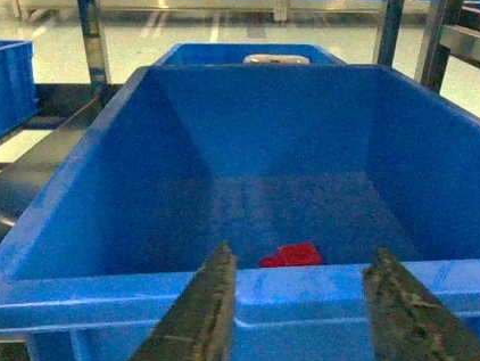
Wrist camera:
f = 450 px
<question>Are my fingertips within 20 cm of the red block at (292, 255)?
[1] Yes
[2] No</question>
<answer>2</answer>
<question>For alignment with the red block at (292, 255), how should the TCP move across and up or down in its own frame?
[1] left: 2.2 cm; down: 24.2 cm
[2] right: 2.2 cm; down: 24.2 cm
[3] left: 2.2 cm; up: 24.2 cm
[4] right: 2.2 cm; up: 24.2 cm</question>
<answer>2</answer>
